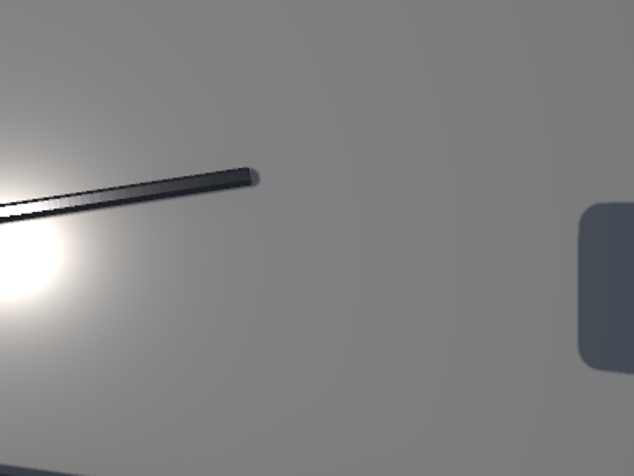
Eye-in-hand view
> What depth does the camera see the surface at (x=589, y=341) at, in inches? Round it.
6
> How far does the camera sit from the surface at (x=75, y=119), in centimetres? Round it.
14
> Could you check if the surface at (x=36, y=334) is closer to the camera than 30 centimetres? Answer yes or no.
Yes
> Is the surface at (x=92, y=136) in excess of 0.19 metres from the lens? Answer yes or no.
No
